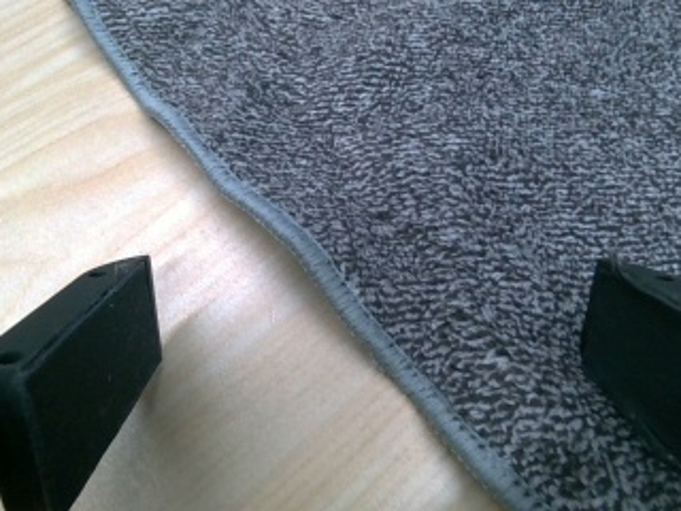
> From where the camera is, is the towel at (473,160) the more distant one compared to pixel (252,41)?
No
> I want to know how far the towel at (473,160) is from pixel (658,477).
About 7.0 cm
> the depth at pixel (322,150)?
About 11.0 cm
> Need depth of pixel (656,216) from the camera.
About 10.3 cm
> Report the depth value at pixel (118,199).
About 11.5 cm
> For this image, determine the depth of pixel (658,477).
About 8.0 cm
